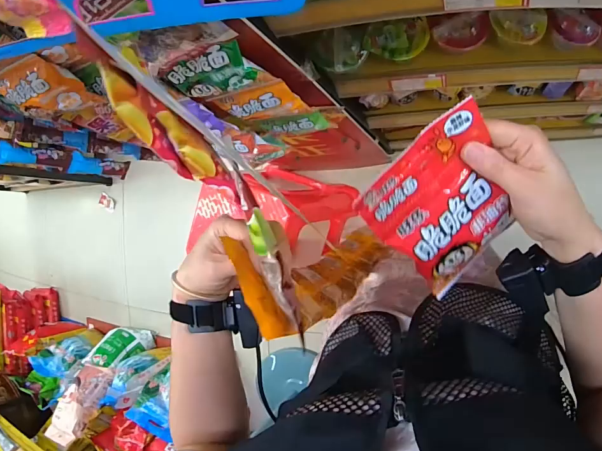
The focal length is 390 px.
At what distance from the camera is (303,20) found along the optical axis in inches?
14.75

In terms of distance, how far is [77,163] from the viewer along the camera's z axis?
575mm

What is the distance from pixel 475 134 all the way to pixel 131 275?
1.92 m

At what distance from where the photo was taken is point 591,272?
247 mm

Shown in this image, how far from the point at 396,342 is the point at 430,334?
0.122 feet

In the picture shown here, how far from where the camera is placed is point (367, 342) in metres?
0.42

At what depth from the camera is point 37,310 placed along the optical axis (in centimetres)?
192.5

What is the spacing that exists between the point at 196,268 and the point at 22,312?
219.6cm

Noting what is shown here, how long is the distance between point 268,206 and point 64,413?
52.70 inches

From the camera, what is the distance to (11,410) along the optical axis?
148.3 cm

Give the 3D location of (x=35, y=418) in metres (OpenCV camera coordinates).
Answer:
(-1.380, 1.069, 1.520)

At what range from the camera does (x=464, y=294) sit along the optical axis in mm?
421

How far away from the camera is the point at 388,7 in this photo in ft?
1.12

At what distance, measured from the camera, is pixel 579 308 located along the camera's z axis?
26.5cm

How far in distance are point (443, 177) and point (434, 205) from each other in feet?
0.07

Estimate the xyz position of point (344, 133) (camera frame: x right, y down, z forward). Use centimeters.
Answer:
(10.4, -22.0, 92.1)

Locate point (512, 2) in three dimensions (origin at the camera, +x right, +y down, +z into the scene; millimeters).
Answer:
(215, -220, 306)

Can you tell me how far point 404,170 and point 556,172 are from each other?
113mm
